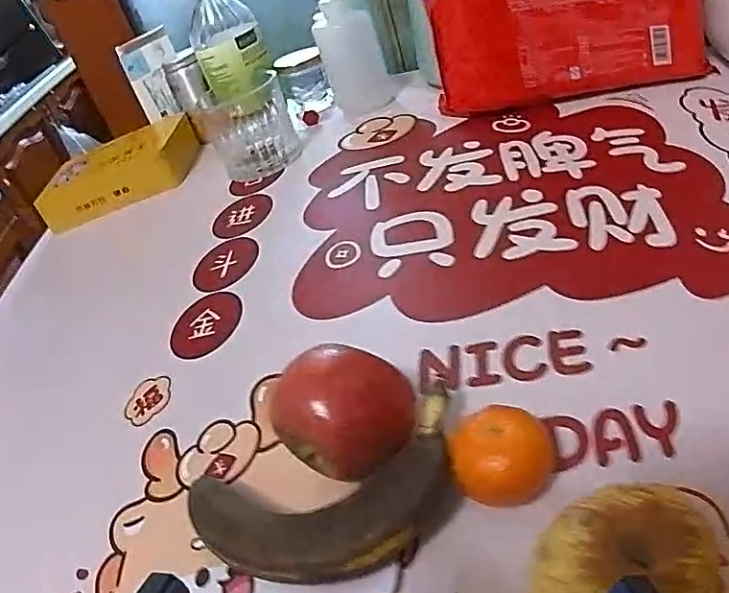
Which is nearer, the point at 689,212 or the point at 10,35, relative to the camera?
the point at 689,212

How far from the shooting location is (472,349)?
31.7 cm

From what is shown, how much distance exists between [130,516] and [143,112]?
57.3 centimetres

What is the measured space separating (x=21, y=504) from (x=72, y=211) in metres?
0.382

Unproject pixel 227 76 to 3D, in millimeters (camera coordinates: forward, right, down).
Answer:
(590, -144, -240)

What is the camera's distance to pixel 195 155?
641mm

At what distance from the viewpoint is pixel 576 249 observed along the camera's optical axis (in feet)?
1.175

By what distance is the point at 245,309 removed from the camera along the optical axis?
1.311ft

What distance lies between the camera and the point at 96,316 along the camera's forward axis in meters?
0.459

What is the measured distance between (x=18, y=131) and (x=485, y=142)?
1588 mm

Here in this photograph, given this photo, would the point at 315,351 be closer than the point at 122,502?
Yes

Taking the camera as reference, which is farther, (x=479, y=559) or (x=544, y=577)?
(x=479, y=559)

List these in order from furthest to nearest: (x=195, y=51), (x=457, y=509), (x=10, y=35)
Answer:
(x=10, y=35) > (x=195, y=51) > (x=457, y=509)

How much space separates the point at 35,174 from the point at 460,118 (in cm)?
152.0

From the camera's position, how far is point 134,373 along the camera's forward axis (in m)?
0.386

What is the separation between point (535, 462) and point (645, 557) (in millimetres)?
73

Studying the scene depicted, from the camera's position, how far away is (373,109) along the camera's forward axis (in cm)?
60.0

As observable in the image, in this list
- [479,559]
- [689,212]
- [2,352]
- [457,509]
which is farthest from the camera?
[2,352]

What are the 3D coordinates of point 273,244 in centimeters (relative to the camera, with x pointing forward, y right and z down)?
(45.2, -6.9, -4.1)

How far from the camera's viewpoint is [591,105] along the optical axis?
19.98 inches

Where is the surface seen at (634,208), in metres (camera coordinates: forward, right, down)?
(0.377, 0.183, -0.068)

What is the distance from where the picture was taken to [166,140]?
587 mm

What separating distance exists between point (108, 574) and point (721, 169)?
0.498 m
